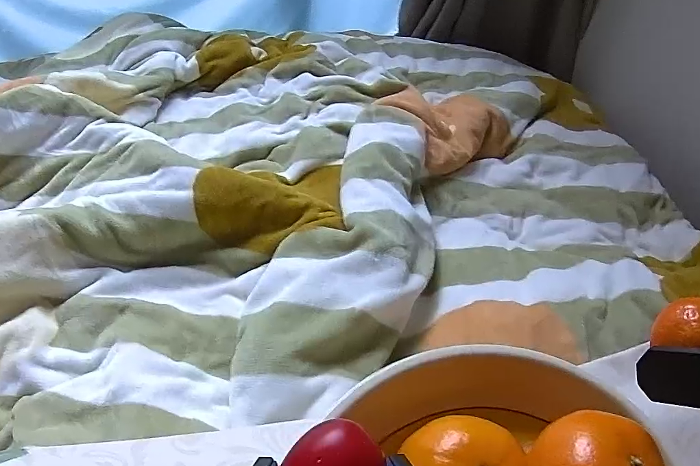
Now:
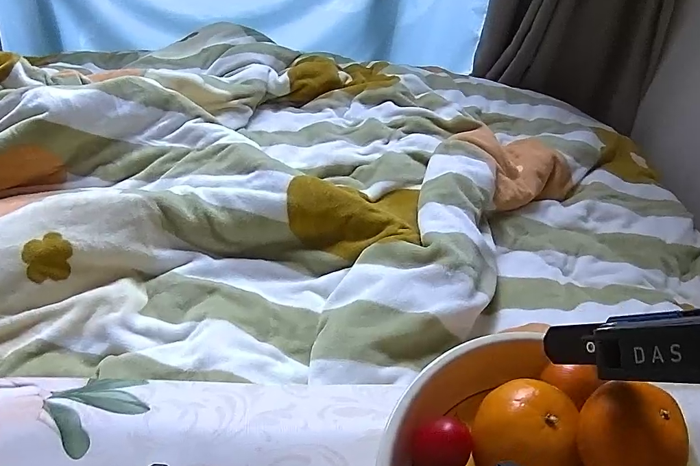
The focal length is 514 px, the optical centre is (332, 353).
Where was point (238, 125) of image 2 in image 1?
[146, 119]
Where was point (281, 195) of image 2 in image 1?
[187, 193]
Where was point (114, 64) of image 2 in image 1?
[19, 72]
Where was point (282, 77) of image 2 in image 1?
[190, 62]
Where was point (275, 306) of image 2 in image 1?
[190, 317]
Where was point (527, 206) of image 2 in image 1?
[464, 168]
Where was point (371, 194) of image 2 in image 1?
[290, 175]
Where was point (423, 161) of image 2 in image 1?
[344, 132]
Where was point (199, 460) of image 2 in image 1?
out of view
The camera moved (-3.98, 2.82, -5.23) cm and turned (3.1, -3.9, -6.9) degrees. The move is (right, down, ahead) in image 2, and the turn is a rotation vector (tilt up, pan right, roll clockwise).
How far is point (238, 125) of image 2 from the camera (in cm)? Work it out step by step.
In image 1: (146, 119)
Lens distortion: too large to triangulate
Estimated depth ≈ 79.2 cm
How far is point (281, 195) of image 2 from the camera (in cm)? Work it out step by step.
In image 1: (187, 193)
Lens distortion: too large to triangulate
Estimated depth ≈ 59.1 cm
